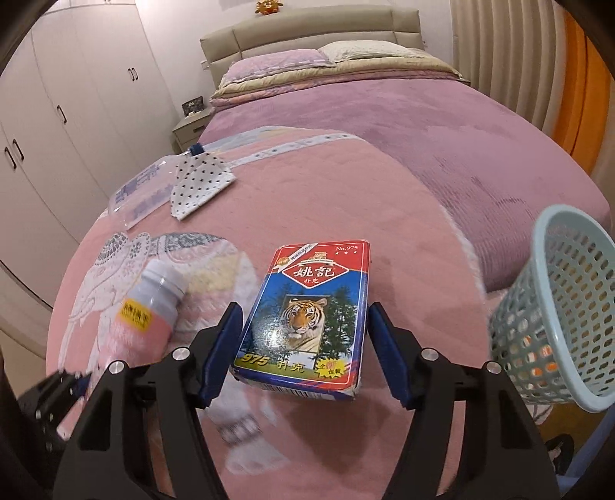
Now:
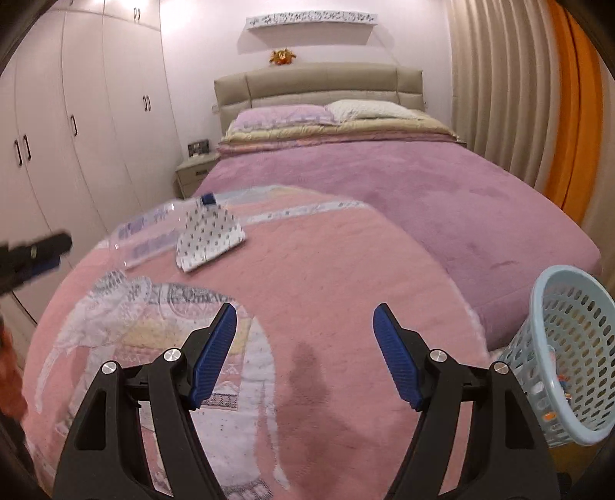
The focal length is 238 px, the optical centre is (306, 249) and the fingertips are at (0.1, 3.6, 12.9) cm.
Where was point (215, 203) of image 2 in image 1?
[203, 152]
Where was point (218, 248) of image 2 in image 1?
[209, 193]
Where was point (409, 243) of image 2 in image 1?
[399, 170]
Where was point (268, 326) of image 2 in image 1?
[256, 259]
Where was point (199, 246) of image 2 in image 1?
[192, 194]
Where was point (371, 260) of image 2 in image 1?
[358, 188]
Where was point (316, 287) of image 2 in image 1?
[303, 217]
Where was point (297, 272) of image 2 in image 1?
[285, 205]
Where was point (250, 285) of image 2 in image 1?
[239, 222]
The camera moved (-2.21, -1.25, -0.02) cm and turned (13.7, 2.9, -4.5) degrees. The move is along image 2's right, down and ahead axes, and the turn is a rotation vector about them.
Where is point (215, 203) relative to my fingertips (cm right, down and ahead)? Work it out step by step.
In image 1: (203, 152)
Lens distortion: too large to triangulate
Estimated depth ≈ 28.5 cm
Right of the camera ≈ -11.8 cm
Down from the camera ≈ -5.9 cm
Offset = (right, down, depth) − fingertips = (-11.8, -5.9, 28.5) − (0.1, 3.6, 12.9) = (-11.9, -9.5, 15.6) cm
Between the fingers? no
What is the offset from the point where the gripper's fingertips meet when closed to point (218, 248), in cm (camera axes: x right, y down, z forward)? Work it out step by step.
In image 1: (209, 193)
Lens distortion: too large to triangulate
Estimated depth ≈ 26.1 cm
Right of the camera ≈ -10.2 cm
Down from the camera ≈ -0.1 cm
Offset = (right, down, depth) − fingertips = (-10.2, -0.1, 26.1) − (0.1, 3.6, 12.9) = (-10.3, -3.7, 13.2) cm
Between the fingers? no
